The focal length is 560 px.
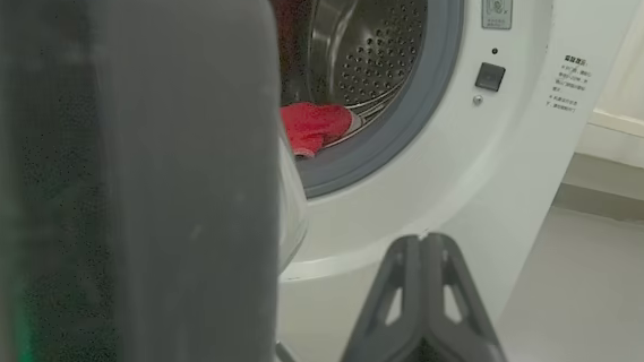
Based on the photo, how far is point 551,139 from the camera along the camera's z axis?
464 mm

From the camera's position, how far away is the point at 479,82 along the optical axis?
0.461 metres

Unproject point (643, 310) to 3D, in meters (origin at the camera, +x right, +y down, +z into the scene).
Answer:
(0.633, 0.262, 1.018)

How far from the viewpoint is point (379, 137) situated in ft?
1.614

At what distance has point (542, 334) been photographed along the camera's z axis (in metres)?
0.922

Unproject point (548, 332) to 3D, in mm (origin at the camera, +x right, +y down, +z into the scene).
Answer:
(394, 269, 930)

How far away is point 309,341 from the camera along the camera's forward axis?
588mm

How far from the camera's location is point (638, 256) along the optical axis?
1.190m

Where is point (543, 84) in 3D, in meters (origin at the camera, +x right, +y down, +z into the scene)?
(0.186, -0.081, 0.442)

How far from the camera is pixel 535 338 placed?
909 mm

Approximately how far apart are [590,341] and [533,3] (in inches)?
28.58

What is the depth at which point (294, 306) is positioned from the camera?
0.561 meters

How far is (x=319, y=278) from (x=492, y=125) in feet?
0.732

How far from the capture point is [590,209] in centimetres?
133.5
